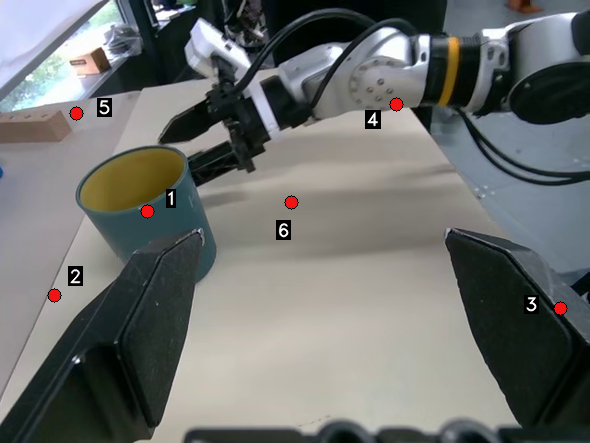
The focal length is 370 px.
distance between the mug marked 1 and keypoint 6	15.1 cm
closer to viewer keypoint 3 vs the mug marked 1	keypoint 3
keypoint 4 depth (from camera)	32.4 cm
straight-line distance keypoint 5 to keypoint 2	41.1 cm
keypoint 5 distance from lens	61.0 cm
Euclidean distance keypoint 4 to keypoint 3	29.1 cm
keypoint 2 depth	32.4 cm
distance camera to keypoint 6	37.0 cm
